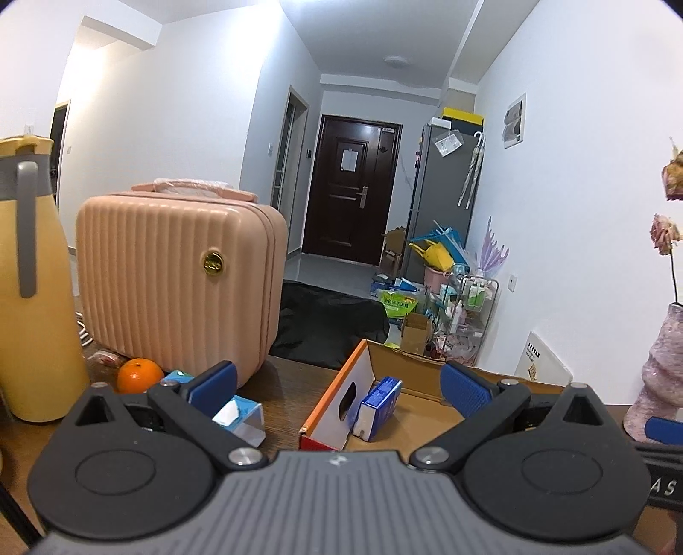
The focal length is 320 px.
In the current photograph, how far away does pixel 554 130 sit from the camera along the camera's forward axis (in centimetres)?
119.3

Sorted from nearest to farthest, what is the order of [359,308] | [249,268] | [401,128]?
1. [249,268]
2. [359,308]
3. [401,128]

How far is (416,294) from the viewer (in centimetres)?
265.2

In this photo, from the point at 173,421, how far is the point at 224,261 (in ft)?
0.89

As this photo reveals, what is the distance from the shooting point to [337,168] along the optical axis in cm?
443.2

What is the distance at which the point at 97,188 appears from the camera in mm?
2610

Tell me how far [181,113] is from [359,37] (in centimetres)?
196.1

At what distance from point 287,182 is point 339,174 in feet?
3.32

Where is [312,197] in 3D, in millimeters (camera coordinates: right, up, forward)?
(-402, 1297, 4597)

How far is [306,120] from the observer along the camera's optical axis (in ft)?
12.02

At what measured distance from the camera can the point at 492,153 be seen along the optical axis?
7.316 feet

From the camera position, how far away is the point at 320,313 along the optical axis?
1180 mm

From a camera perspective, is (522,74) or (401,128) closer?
(522,74)

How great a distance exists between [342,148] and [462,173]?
2.25 metres

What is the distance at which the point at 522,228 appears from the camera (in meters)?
1.57

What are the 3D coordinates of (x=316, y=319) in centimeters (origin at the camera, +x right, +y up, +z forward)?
(-8.8, -12.8, 117.9)

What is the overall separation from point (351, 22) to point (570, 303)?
300.1 cm

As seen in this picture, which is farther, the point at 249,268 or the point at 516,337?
the point at 516,337

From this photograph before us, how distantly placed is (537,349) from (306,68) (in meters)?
3.76

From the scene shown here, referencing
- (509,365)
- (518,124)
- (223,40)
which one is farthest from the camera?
(223,40)

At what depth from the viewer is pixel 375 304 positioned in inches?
44.55

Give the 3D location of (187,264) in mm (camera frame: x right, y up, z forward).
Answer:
(-170, 23, 328)

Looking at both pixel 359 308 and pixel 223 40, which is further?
pixel 223 40
